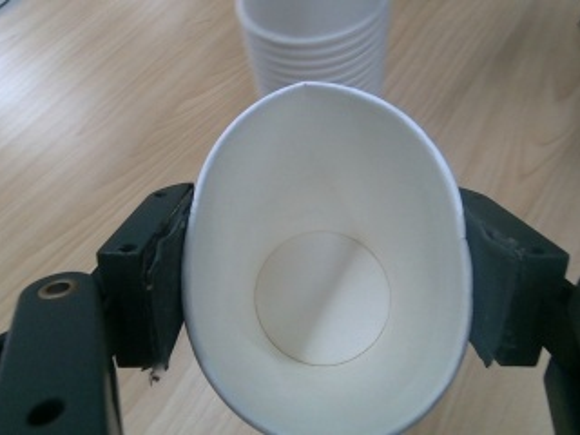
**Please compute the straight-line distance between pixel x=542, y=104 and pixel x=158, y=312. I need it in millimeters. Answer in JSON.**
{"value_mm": 282}

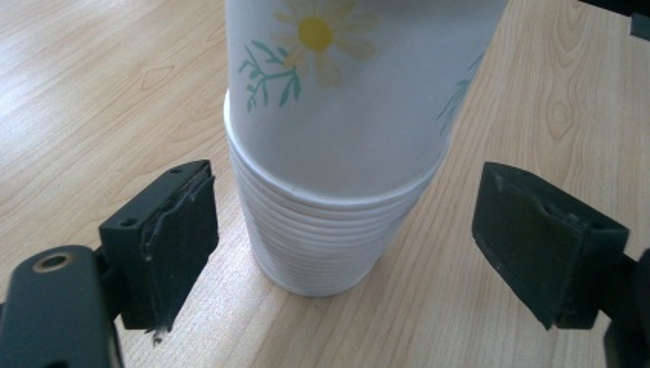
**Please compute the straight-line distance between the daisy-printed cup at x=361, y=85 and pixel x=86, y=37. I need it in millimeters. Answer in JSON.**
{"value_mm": 285}

